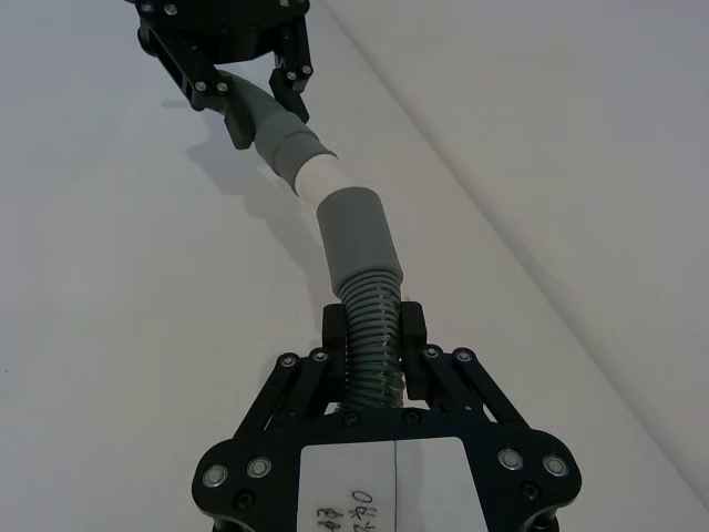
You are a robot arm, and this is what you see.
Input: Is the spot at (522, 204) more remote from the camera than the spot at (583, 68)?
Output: Yes
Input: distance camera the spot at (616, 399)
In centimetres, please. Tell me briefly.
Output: Its depth is about 33.6 cm.
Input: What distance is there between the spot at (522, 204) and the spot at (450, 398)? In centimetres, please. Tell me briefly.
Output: Estimated: 40.7 cm.
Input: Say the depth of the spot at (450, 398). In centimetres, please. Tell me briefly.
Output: Close to 13.9 cm.
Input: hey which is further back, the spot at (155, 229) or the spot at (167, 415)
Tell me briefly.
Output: The spot at (155, 229).
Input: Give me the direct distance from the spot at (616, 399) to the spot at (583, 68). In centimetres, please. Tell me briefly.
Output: About 29.8 cm, straight-line.
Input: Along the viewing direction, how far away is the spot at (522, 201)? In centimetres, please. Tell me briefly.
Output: The depth is 49.5 cm.
